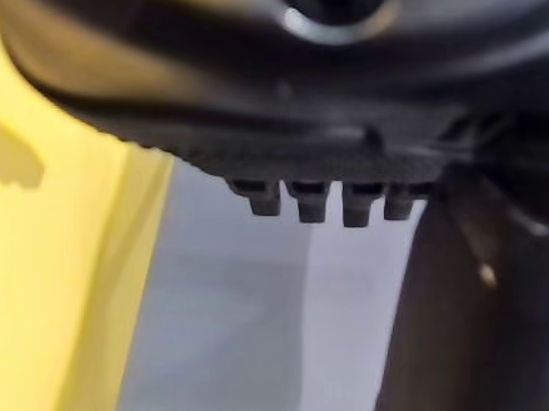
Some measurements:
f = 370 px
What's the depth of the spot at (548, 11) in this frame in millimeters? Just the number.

42

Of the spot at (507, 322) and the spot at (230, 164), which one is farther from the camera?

spot at (230, 164)

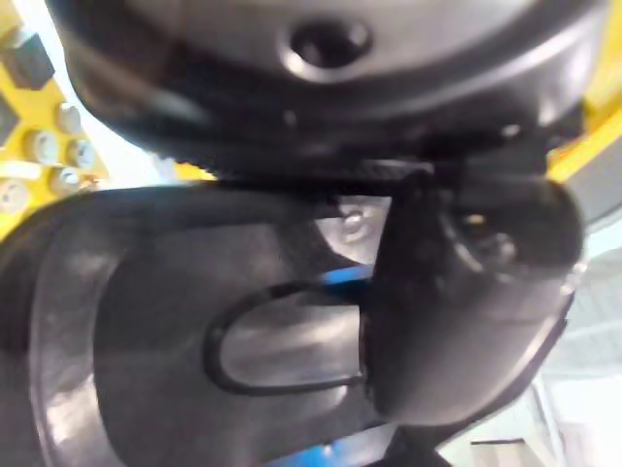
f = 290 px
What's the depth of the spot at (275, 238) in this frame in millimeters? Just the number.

66

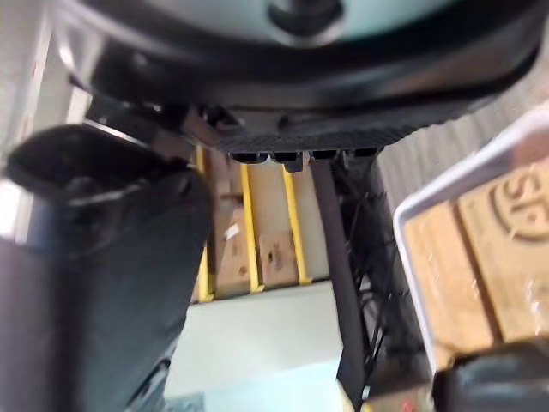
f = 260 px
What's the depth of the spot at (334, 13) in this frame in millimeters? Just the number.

42

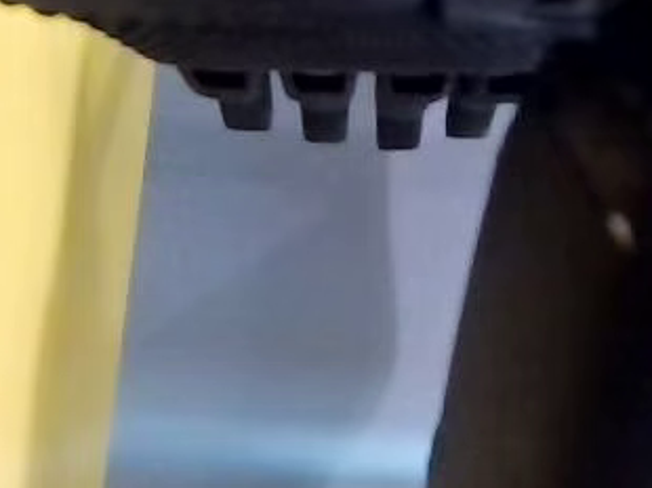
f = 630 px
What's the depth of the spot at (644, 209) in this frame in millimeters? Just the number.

45

